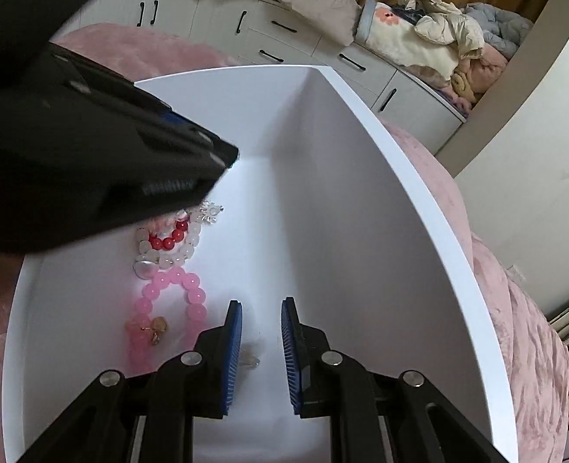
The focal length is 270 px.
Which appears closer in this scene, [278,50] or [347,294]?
[347,294]

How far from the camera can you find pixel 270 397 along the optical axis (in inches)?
5.54

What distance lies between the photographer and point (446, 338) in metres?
0.084

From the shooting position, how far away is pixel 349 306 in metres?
0.169

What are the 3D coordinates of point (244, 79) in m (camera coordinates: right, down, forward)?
(-0.030, -0.124, 0.190)

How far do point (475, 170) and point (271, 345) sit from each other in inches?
37.35

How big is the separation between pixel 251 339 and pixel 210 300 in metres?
0.038

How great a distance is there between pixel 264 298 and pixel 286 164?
13.4 centimetres

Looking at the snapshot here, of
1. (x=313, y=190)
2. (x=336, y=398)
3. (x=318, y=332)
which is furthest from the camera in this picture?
(x=313, y=190)

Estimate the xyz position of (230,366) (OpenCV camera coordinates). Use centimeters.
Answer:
(-1.7, 4.3, 7.6)

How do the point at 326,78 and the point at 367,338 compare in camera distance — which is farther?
the point at 326,78

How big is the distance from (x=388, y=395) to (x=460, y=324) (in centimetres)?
3.8

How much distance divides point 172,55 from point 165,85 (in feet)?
0.609

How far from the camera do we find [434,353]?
9.0 centimetres

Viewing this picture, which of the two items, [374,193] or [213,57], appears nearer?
[374,193]

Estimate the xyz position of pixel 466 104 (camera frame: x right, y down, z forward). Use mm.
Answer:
(834, -571, 899)

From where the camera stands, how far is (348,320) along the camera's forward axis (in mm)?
169

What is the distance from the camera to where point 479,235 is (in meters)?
0.887

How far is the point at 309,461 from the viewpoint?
116mm

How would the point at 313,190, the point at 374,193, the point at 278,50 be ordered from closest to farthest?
the point at 374,193 < the point at 313,190 < the point at 278,50

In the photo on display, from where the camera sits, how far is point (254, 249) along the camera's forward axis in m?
0.200

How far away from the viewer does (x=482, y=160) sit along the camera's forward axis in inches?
28.09

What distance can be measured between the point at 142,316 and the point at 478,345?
182mm
